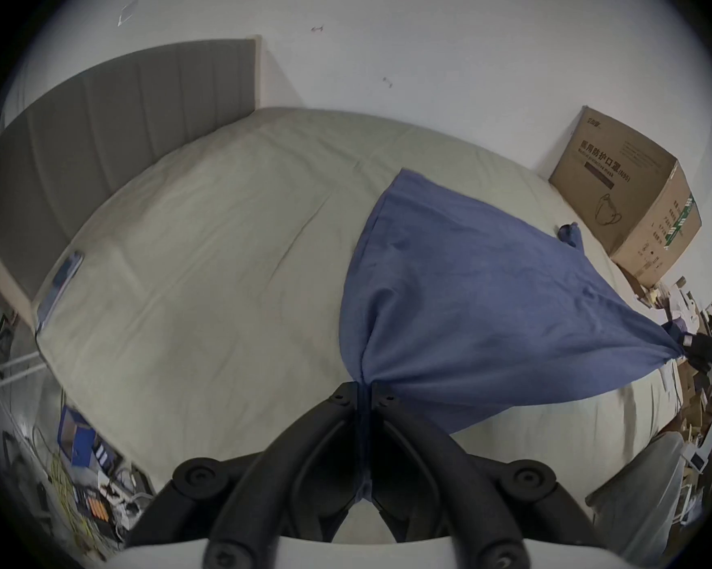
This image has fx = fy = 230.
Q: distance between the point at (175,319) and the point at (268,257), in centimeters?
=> 12.4 centimeters
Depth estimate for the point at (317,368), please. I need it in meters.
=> 0.183 meters
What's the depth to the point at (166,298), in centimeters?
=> 19.9 centimeters
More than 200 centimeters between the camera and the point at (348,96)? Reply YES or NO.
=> NO
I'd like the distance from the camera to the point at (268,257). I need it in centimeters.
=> 25.2 centimeters
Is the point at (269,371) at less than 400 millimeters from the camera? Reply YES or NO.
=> YES
